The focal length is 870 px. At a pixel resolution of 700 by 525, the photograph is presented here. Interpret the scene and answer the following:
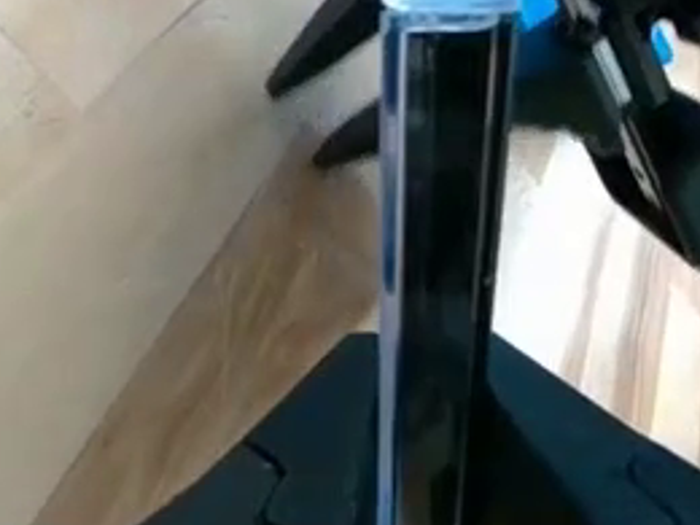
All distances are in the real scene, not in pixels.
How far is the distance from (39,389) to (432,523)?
105mm

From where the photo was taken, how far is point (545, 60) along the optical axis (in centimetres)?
23.3

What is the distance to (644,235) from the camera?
0.38m

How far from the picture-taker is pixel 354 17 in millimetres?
226

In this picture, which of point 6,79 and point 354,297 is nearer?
point 6,79

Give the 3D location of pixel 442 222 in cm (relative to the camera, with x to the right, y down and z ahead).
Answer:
(0.8, -0.3, 7.2)

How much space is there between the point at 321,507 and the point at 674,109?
0.20 meters

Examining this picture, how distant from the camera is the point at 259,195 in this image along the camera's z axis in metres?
0.23

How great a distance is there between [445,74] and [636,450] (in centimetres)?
3.5

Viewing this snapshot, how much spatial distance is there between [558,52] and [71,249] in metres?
0.14

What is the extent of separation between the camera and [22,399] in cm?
16.4

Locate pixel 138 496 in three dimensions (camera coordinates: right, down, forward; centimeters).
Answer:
(-4.2, 4.6, 17.5)

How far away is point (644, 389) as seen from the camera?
0.34 m

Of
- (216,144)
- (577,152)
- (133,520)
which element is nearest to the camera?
(133,520)

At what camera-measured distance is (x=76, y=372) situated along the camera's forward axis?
173 mm

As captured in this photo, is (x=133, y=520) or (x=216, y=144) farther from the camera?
(x=216, y=144)

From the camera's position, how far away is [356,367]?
3.67 inches

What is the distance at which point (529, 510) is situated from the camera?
2.99 inches

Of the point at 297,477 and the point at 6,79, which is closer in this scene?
the point at 297,477

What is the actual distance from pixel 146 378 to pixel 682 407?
24.7cm

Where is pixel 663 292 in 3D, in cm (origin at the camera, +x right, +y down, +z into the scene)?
(13.5, 1.2, 37.6)

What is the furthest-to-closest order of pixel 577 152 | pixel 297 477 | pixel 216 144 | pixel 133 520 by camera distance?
pixel 577 152 → pixel 216 144 → pixel 133 520 → pixel 297 477
